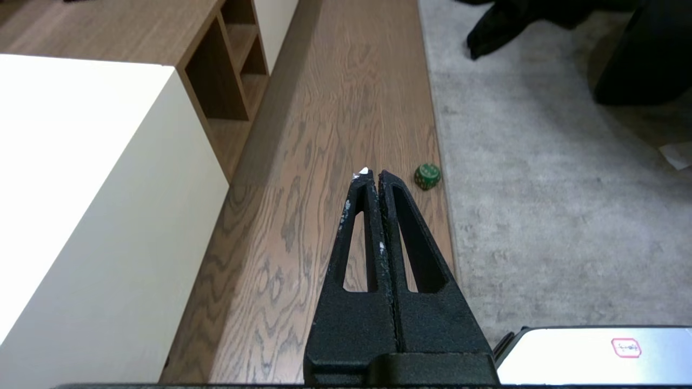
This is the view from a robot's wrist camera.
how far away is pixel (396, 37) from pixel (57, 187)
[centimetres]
115.7 centimetres

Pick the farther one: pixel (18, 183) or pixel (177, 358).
pixel (177, 358)

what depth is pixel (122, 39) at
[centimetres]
55.3 centimetres

